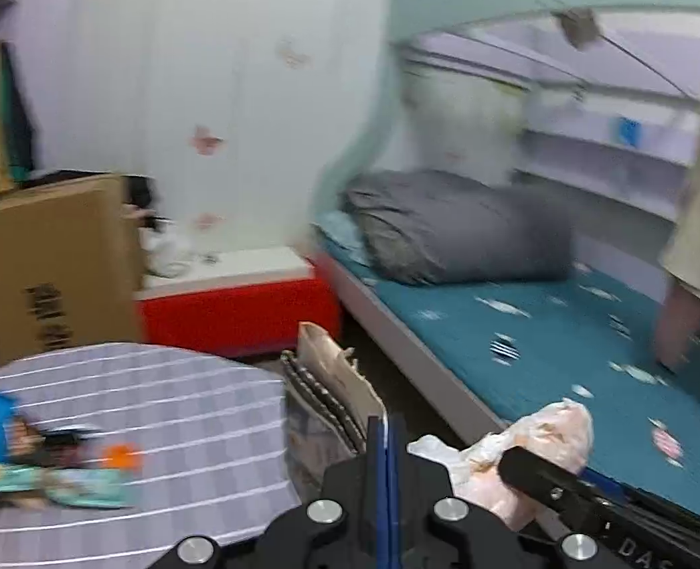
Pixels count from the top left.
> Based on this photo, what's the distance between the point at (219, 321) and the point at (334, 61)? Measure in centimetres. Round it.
Straight-line distance, the point at (219, 321) to the point at (334, 61): 120 cm.
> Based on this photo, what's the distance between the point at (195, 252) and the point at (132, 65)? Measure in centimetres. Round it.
Straight-line distance, the point at (195, 252) to the point at (132, 65): 85 cm.
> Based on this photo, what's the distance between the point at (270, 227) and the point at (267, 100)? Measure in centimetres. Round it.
Straight-line distance, the point at (270, 227) to the point at (267, 100): 57 cm.
